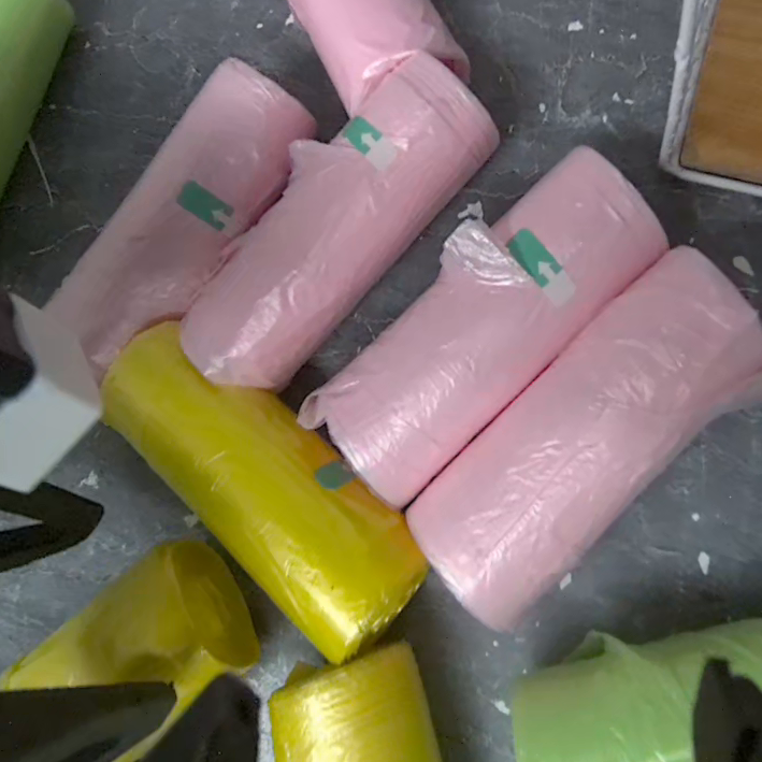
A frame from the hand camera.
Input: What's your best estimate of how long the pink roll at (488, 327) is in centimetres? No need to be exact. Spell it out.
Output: thirteen centimetres
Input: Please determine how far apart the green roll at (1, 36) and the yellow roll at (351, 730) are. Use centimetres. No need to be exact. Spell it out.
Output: thirty-one centimetres
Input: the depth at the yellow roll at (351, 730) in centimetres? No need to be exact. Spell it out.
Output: twenty-three centimetres
